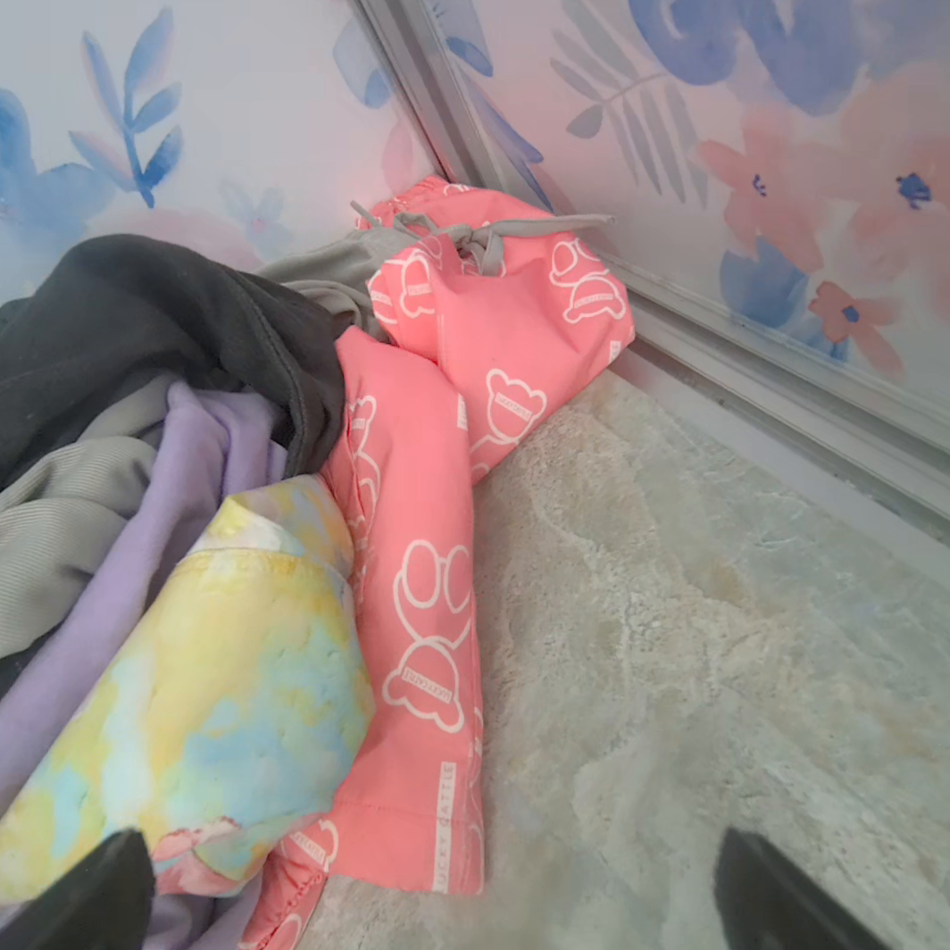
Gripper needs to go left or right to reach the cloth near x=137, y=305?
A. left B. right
A.
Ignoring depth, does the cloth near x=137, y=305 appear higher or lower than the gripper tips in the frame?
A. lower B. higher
B.
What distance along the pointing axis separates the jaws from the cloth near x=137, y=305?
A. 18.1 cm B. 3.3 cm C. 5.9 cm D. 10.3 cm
A.
